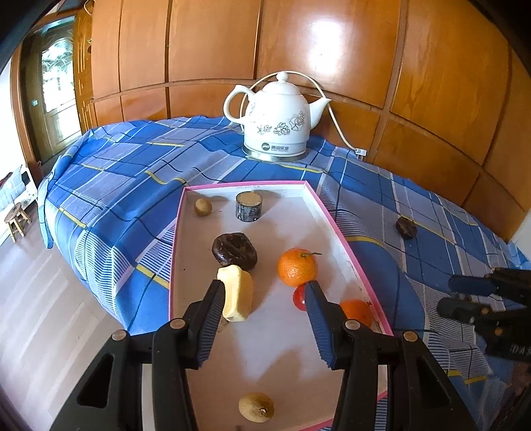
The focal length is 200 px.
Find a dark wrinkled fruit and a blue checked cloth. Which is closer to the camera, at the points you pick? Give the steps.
Dark wrinkled fruit: at (231, 249), depth ≈ 19.8 cm
Blue checked cloth: at (109, 198), depth ≈ 29.2 cm
Compare the depths: 19.8 < 29.2
Answer: dark wrinkled fruit
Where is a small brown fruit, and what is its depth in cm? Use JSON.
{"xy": [255, 406], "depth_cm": 10.5}
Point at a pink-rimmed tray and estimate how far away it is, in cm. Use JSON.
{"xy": [269, 353], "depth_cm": 15.6}
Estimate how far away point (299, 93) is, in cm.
35.7
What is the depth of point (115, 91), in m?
0.648
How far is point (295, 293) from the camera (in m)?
0.183
